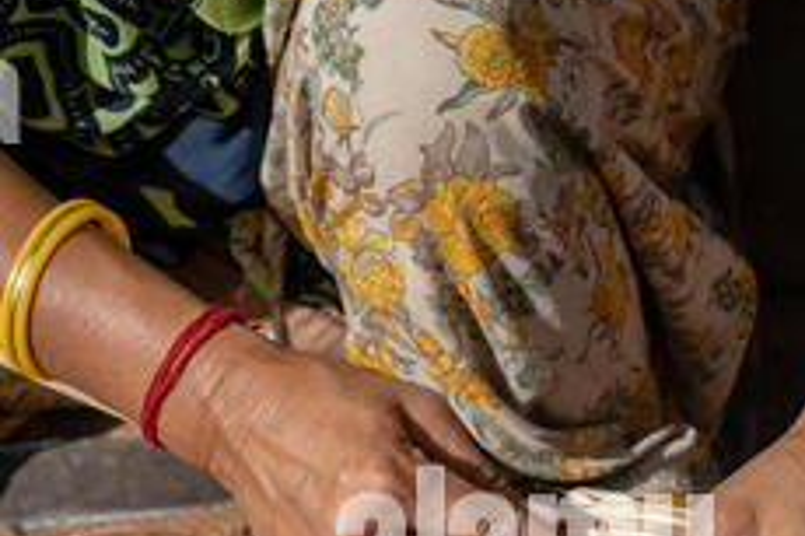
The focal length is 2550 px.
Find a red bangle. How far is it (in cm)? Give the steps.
Location: (180, 362)
Opposite edges: (141, 429), (218, 306)
Span in the image = sqrt((218 - 141)**2 + (429 - 306)**2) = 145 px
Physical span ~ 5.5 cm
Depth = focal length * physical span / span in the image = 2550 * 5.5 / 145 = 96.7 cm
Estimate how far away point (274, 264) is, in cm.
117.3
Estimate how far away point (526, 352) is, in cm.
102.6
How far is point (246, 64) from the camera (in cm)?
108.7
